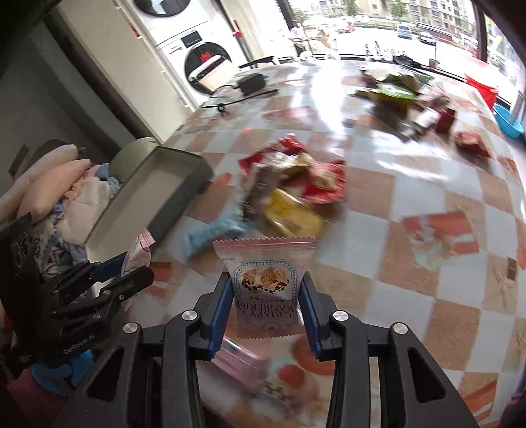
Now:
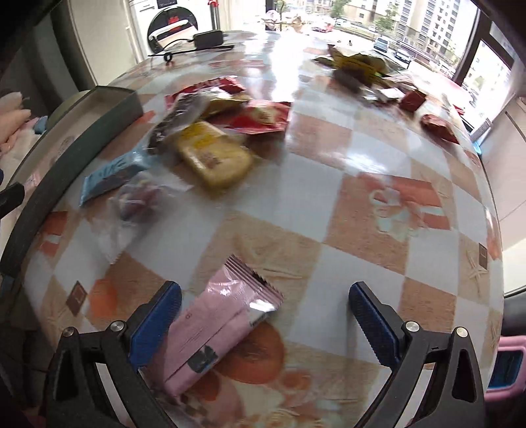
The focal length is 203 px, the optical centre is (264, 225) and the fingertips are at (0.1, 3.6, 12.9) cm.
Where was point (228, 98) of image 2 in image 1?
[293, 164]
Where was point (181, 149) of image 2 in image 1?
[269, 217]
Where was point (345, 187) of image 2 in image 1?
[390, 233]
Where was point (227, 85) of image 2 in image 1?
[289, 147]
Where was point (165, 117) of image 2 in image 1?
[249, 188]
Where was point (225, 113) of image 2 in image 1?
[293, 177]
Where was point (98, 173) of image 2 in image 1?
[198, 234]
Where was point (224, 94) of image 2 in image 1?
[289, 159]
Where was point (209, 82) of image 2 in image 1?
[273, 146]
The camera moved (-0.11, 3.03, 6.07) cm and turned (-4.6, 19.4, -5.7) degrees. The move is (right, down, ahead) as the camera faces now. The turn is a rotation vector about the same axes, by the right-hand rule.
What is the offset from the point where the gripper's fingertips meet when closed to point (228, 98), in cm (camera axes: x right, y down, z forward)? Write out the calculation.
In image 1: (293, 164)
Lens distortion: too large to triangulate
Depth by eye: about 16.8 cm
Right of the camera: about -3.5 cm
Down from the camera: about -12.3 cm
Offset = (right, down, depth) - fingertips = (-3.5, -12.3, 16.8) - (0.1, 3.6, 12.9) = (-3.6, -15.9, 3.9) cm
Between the fingers? no
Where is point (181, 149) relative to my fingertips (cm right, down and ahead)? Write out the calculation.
In image 1: (269, 217)
Lens distortion: too large to triangulate
Depth by eye: about 13.9 cm
Right of the camera: about -6.4 cm
Down from the camera: about -5.8 cm
Offset = (right, down, depth) - fingertips = (-6.4, -5.8, 13.9) - (0.1, 3.6, 12.9) = (-6.5, -9.4, 1.0) cm
Between the fingers? no
